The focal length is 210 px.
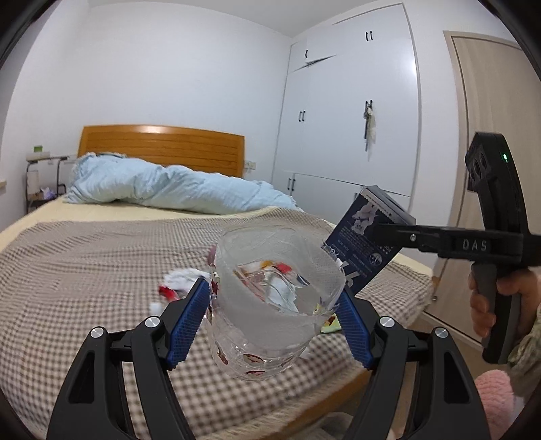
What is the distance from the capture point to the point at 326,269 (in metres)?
0.112

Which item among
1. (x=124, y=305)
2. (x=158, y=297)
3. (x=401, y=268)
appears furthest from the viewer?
(x=401, y=268)

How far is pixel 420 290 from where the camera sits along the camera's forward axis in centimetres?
47.9

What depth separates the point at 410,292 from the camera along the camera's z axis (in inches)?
18.18

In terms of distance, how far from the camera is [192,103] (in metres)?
1.779

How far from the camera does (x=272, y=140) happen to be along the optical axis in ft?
7.820

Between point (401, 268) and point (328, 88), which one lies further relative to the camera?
point (328, 88)

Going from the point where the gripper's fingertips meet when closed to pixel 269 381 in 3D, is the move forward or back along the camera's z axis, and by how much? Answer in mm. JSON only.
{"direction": "forward", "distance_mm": 80}

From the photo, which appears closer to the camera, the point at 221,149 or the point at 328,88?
the point at 328,88

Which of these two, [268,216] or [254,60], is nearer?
[268,216]

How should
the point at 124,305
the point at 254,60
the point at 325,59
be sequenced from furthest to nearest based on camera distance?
1. the point at 254,60
2. the point at 325,59
3. the point at 124,305

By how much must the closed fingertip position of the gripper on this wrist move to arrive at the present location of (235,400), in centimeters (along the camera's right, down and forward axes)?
(-3.7, 16.5, 4.6)

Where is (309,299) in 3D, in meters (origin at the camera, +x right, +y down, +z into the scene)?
(0.023, 0.039, 0.107)

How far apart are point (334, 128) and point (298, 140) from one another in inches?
20.35

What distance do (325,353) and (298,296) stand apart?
23.0cm

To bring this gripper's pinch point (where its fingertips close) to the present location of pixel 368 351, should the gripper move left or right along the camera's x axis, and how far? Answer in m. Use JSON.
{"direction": "right", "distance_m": 0.038}

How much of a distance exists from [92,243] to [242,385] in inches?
23.11

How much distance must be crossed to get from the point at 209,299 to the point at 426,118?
1.555m

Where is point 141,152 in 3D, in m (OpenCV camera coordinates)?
(-1.200, -0.714, 1.615)

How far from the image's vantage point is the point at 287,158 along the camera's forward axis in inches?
89.01

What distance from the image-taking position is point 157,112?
5.336 feet

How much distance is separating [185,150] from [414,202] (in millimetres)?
2008

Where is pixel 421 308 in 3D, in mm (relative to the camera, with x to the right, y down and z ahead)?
(464, 245, 466)

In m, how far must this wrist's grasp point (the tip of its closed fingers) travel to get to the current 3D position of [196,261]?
0.426

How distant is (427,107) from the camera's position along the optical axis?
90.6cm

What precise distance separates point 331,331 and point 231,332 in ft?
0.925

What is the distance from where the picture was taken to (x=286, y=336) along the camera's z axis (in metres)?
0.088
